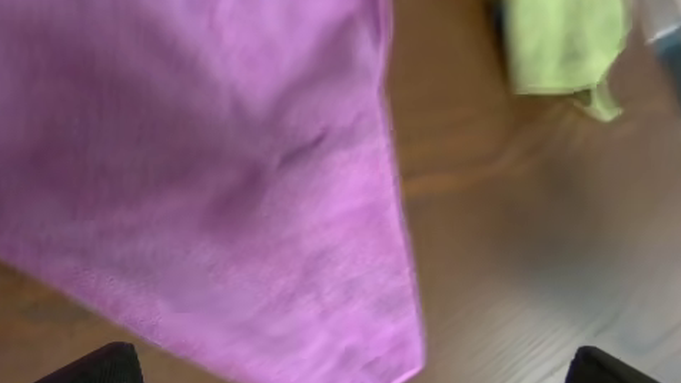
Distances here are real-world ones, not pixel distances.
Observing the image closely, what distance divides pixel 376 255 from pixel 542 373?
196 mm

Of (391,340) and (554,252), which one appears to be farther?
(554,252)

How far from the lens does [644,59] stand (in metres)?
0.679

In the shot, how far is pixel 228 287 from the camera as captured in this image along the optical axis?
211 mm

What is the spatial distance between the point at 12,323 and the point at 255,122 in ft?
0.435

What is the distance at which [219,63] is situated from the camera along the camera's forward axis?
0.802 feet

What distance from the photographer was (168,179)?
0.680 ft

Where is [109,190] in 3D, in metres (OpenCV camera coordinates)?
(-0.096, 0.000, 0.194)

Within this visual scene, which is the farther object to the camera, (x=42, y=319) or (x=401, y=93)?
(x=401, y=93)

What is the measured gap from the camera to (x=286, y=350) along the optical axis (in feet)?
0.720

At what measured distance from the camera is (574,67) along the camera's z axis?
415 mm

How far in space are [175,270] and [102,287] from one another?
0.029 metres

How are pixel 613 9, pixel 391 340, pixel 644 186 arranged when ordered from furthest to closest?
pixel 644 186, pixel 613 9, pixel 391 340

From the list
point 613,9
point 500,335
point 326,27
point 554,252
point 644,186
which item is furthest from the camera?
point 644,186

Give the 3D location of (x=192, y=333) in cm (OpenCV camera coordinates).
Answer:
(-6.2, 6.0, 19.5)

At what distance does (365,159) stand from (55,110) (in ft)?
0.482

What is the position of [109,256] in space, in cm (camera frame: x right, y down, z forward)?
(-9.2, 2.6, 18.6)

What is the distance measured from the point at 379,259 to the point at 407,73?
6.08 inches

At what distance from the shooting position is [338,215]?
250 millimetres

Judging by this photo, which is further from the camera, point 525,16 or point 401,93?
point 525,16

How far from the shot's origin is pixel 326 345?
23.3 cm

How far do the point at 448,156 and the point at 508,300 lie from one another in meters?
0.120

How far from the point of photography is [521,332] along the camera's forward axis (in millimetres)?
351
